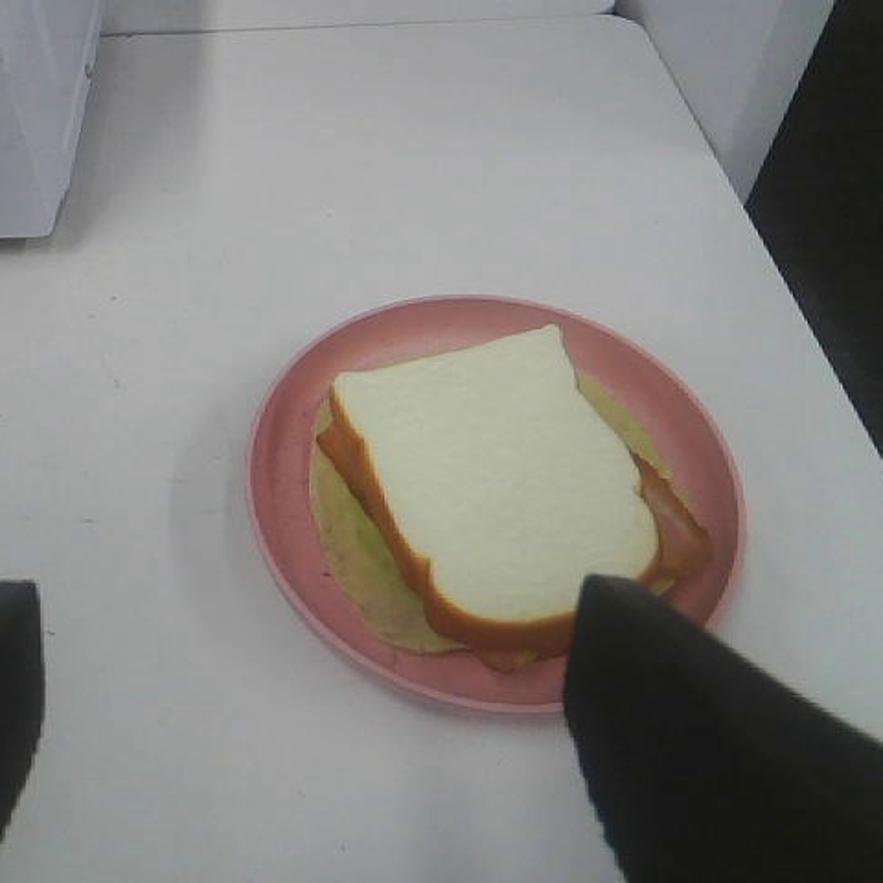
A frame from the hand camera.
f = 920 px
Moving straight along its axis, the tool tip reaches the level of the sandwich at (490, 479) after 227 mm.
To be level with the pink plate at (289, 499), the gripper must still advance 265 mm.
